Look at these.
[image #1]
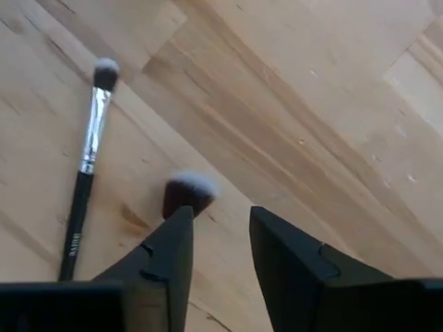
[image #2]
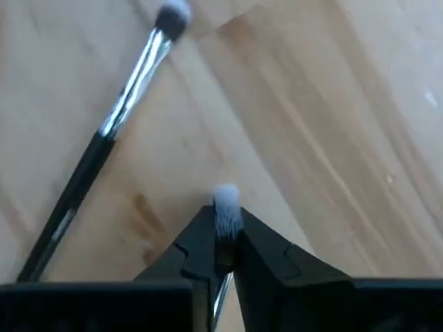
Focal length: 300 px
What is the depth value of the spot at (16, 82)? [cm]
It's roughly 9.8 cm from the lens.
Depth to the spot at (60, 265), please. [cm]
It's 10.3 cm away.
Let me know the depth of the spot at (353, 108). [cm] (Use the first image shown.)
It's 15.4 cm away.
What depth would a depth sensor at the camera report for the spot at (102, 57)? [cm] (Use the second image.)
Around 10.0 cm.
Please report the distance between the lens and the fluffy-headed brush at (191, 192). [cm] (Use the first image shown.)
14.7 cm or so.
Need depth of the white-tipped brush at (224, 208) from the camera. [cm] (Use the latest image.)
I'd say 10.0 cm.
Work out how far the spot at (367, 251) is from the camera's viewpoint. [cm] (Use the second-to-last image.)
Approximately 16.0 cm.
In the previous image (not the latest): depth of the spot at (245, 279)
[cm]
15.6 cm or so.
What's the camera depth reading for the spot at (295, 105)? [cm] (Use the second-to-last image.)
It's 15.1 cm away.
